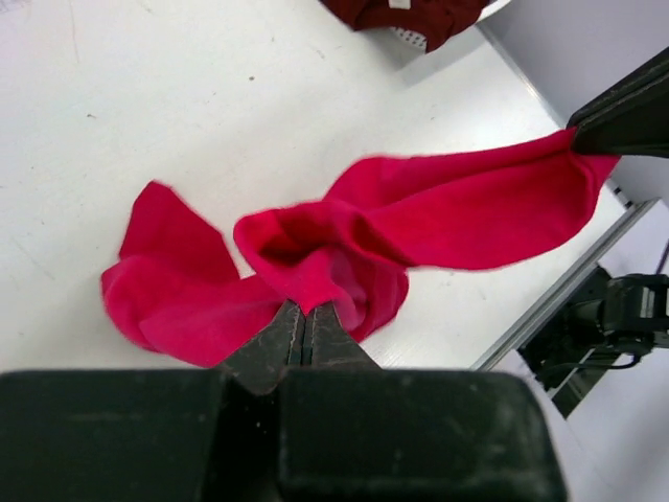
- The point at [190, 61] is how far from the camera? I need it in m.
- The depth is 0.536 metres.
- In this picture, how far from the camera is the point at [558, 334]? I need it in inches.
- The depth is 22.2 inches.
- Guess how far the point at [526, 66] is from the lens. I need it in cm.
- Somewhere near 69.9 centimetres.
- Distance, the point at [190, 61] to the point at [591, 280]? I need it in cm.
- Around 64.2 centimetres, point to point.
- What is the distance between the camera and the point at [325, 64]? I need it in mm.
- The depth is 586 millimetres.
